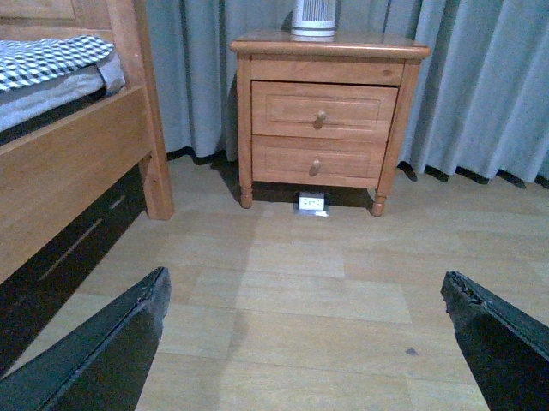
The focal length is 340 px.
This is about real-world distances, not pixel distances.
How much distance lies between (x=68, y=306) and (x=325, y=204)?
771mm

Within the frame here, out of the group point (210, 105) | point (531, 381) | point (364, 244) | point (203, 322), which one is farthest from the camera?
point (210, 105)

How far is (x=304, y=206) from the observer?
3.608 feet

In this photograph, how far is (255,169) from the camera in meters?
1.008

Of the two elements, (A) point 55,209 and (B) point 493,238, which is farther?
(B) point 493,238

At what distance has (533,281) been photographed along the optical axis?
840 mm

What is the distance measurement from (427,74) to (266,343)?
0.968m

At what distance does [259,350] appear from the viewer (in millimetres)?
660

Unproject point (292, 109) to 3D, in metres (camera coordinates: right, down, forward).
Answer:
(0.049, -0.268, 0.904)

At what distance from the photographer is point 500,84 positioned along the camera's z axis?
3.563 ft

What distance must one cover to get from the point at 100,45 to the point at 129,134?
0.622ft

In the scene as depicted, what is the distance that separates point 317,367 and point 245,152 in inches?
23.27

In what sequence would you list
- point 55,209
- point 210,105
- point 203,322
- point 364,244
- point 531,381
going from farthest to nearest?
1. point 210,105
2. point 364,244
3. point 203,322
4. point 55,209
5. point 531,381

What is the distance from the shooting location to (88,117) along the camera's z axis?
61.4 cm

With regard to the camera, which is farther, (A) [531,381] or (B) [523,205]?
(B) [523,205]

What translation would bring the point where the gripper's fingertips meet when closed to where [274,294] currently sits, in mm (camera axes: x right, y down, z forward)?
(-7, 173, 687)

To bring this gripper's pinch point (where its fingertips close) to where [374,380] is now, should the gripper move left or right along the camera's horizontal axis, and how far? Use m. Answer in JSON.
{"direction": "right", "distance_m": 0.171}

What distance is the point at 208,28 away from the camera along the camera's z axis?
3.469 ft

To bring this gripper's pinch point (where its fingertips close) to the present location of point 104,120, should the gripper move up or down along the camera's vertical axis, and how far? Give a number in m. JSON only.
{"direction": "up", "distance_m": 0.196}

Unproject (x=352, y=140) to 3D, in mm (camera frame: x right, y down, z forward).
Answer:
(211, -189, 929)

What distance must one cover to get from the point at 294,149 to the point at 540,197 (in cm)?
93.4

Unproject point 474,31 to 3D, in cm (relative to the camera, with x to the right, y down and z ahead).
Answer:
(59.3, -53.1, 100.2)

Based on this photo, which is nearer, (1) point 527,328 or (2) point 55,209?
(1) point 527,328

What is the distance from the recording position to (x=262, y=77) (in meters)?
0.869

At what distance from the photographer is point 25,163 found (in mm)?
489

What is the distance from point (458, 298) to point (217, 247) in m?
0.880

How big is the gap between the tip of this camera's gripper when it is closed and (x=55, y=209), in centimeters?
58.0
